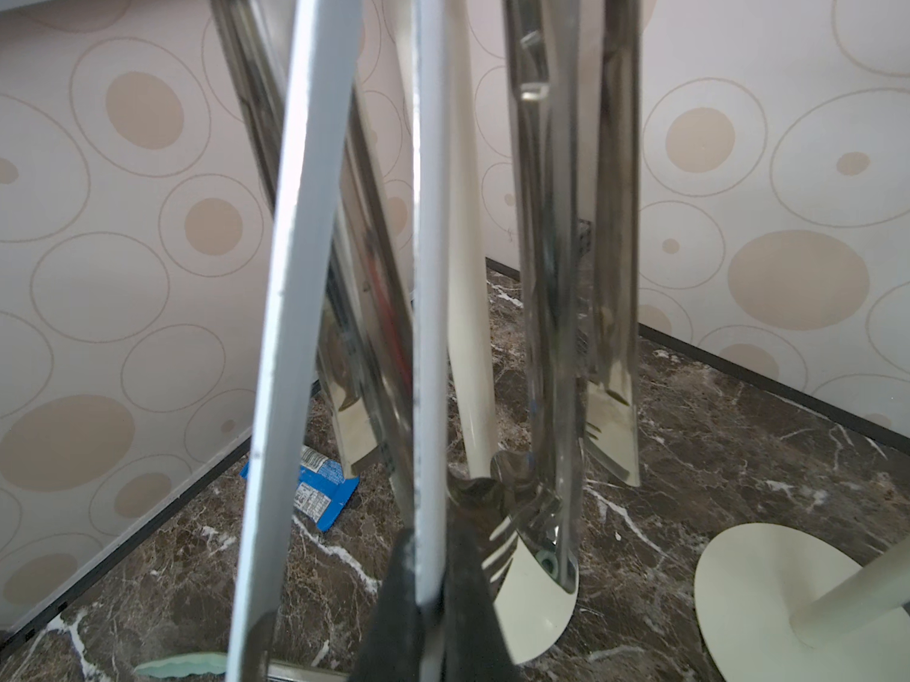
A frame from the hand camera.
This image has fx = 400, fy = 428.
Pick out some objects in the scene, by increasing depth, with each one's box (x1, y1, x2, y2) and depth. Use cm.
1. white round-base stand: [494, 538, 577, 665], 32.4 cm
2. blue packet: [240, 446, 359, 532], 41.5 cm

